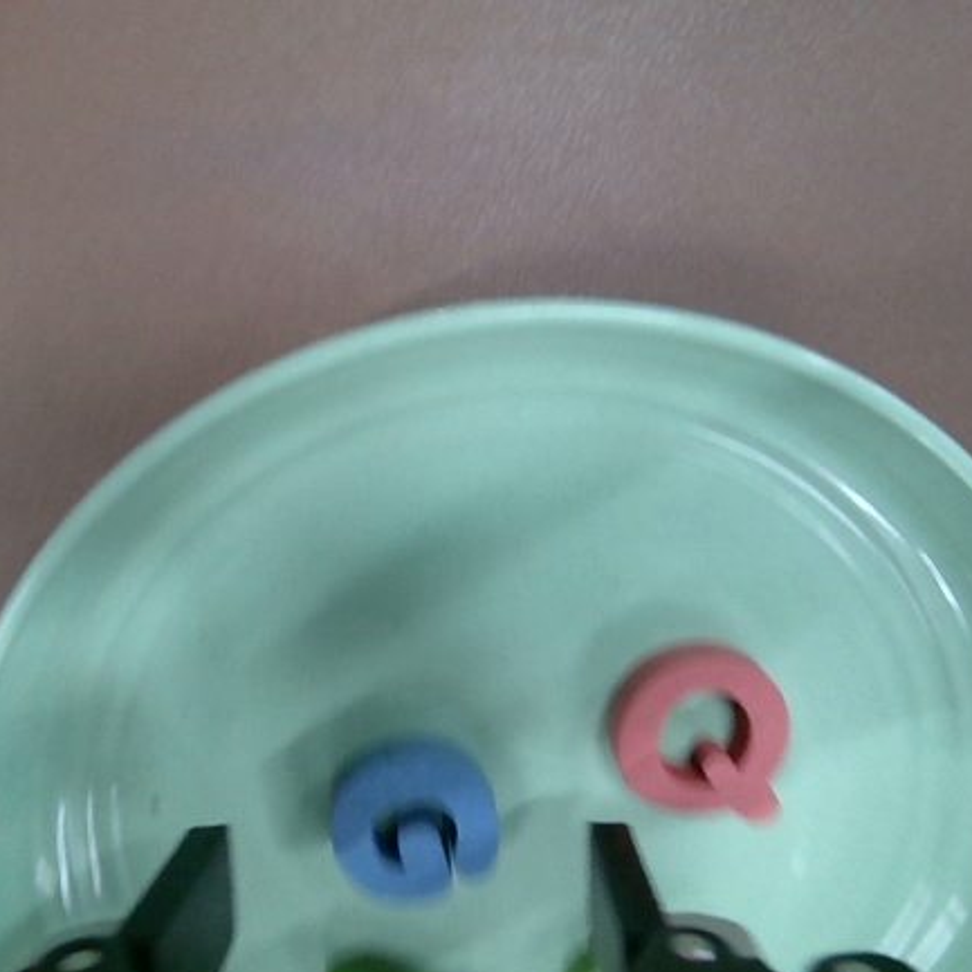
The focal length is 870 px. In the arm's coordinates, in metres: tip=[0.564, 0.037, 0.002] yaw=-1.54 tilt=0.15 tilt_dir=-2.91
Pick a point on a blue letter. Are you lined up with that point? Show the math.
Blue letter: pixel (414, 820)
Spot straight below the gripper: (408, 858)
Error right in the image ~ 0.001 m
Error up in the image ~ 0.008 m
Image right, in the arm's axes = (cos(yaw), sin(yaw)) = (cos(-1.54), sin(-1.54)) = (0.031, -1.000)
Image up, in the arm's axes = (-sin(yaw), cos(yaw)) = (1.000, 0.031)
Move = error right * image right + error up * image up = 0.001 * (0.031, -1.000) + 0.008 * (1.000, 0.031) = (0.008, -0.001) m
Goal = tip + move = (0.564, 0.037) + (0.008, -0.001) = (0.572, 0.036) m
Distance to move = sqrt(0.008**2 + (-0.001)**2) = 0.008 m
Lined up (within 0.02 m)? 0.008 < 0.02, so yes
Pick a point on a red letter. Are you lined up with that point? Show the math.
Red letter: pixel (701, 732)
Spot straight below the gripper: (408, 858)
Error right in the image ~ 0.057 m
Error up in the image ~ 0.020 m
Image right, in the arm's axes = (cos(yaw), sin(yaw)) = (cos(-1.54), sin(-1.54)) = (0.031, -1.000)
Image up, in the arm's axes = (-sin(yaw), cos(yaw)) = (1.000, 0.031)
Move = error right * image right + error up * image up = 0.057 * (0.031, -1.000) + 0.020 * (1.000, 0.031) = (0.022, -0.056) m
Goal = tip + move = (0.564, 0.037) + (0.022, -0.056) = (0.586, -0.019) m
Distance to move = sqrt(0.022**2 + (-0.056)**2) = 0.060 m
Lined up (within 0.02 m)? 0.060 >= 0.02, so no
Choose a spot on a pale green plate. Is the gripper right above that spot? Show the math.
Pale green plate: pixel (191, 562)
Spot straight below the gripper: (408, 858)
Error right in the image ~ -0.035 m
Error up in the image ~ 0.058 m
Image right, in the arm's axes = (cos(yaw), sin(yaw)) = (cos(-1.54), sin(-1.54)) = (0.031, -1.000)
Image up, in the arm's axes = (-sin(yaw), cos(yaw)) = (1.000, 0.031)
Move = error right * image right + error up * image up = -0.035 * (0.031, -1.000) + 0.058 * (1.000, 0.031) = (0.057, 0.037) m
Goal = tip + move = (0.564, 0.037) + (0.057, 0.037) = (0.621, 0.074) m
Distance to move = sqrt(0.057**2 + 0.037**2) = 0.068 m
Lined up (within 0.02 m)? 0.068 >= 0.02, so no
